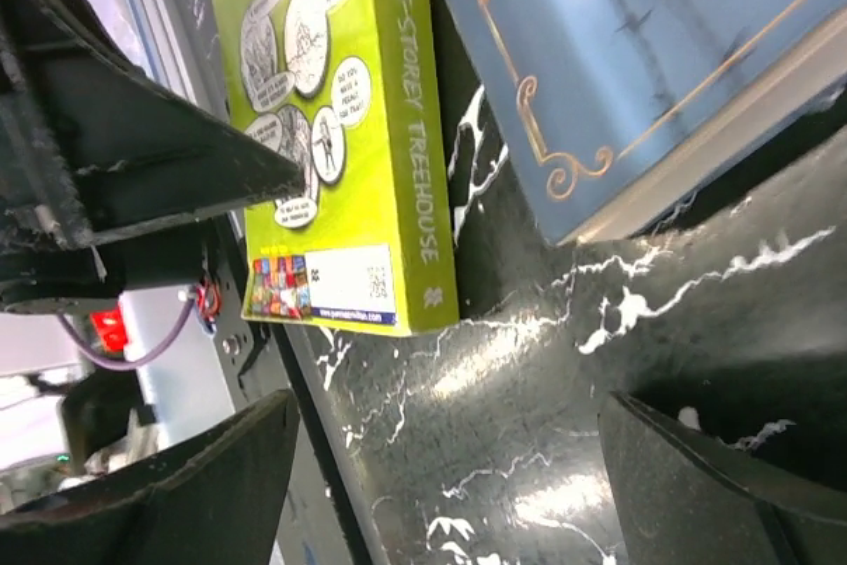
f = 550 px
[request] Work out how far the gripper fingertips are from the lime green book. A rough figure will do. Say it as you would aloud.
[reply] thirteen centimetres
